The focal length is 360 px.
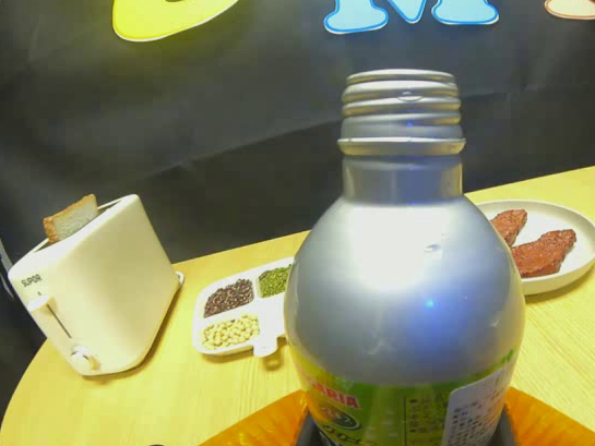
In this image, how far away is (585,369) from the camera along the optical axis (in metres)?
0.169

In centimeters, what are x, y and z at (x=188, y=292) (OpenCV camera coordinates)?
(-15.6, 10.5, 47.5)

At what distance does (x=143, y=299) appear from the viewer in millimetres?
379

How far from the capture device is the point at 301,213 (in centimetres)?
64.1

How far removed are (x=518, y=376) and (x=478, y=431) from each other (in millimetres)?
162

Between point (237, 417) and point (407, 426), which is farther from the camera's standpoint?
point (237, 417)

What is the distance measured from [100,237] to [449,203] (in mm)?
351

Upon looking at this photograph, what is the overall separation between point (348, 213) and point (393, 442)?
7.1cm

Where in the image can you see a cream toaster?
(95,286)

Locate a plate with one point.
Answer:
(581, 261)

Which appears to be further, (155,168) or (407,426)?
(155,168)

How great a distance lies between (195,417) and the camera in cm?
25.3

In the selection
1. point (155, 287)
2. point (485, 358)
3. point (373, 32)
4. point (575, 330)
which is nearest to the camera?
point (485, 358)

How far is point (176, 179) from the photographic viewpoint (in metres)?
0.622

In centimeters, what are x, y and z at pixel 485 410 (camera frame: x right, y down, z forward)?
(4.6, 5.8, 7.3)

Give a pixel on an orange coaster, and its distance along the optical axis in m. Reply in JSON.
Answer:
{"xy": [250, 437], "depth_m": 0.100}

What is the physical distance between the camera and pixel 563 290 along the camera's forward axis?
25.2 cm

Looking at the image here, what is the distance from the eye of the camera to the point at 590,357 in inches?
6.93

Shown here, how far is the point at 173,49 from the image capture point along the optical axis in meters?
0.542

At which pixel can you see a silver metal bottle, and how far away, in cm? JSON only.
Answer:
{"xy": [403, 298], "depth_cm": 6.8}

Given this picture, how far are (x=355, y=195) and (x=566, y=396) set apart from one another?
22.0cm
